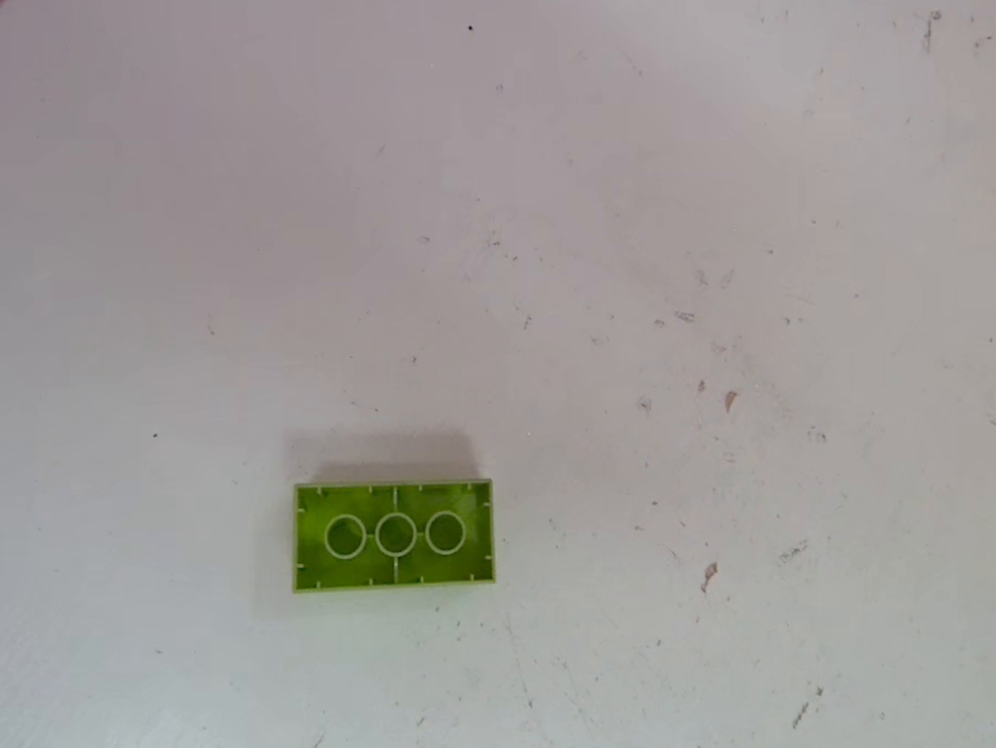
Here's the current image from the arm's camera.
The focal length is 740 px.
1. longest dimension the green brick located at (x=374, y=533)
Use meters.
roughly 0.063 m
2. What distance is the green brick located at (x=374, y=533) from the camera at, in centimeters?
roughly 24.1 cm
